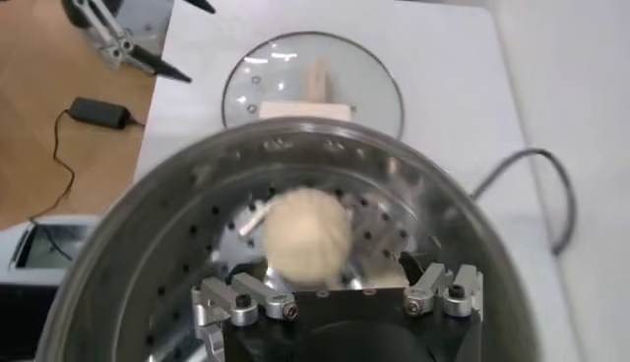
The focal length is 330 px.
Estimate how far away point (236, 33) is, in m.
0.546
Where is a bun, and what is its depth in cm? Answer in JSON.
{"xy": [309, 235], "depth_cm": 24.0}
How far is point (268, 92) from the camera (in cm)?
50.5
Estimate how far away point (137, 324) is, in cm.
24.3
